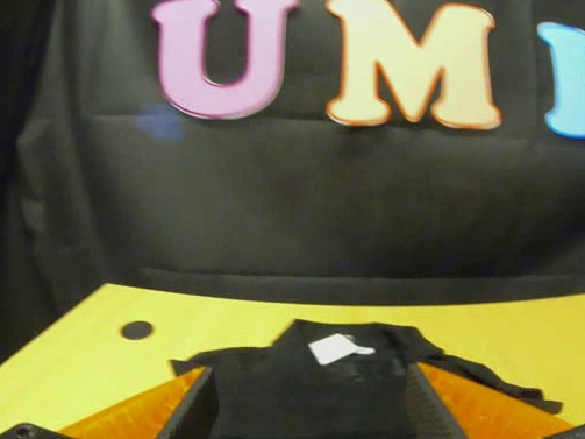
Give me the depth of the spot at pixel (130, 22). 25.0 inches
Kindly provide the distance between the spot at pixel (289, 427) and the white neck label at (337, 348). 5.7 inches
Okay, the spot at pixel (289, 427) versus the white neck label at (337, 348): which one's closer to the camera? The spot at pixel (289, 427)
